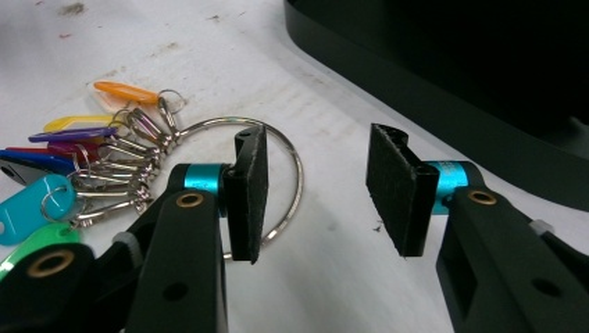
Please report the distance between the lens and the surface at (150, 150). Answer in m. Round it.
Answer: 0.17 meters
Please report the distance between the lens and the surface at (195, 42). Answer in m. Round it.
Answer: 0.25 meters
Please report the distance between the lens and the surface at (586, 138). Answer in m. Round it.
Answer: 0.16 meters
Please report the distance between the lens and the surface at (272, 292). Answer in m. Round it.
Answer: 0.12 meters
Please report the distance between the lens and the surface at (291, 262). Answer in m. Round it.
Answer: 0.13 meters
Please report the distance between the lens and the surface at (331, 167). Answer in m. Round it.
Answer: 0.16 meters
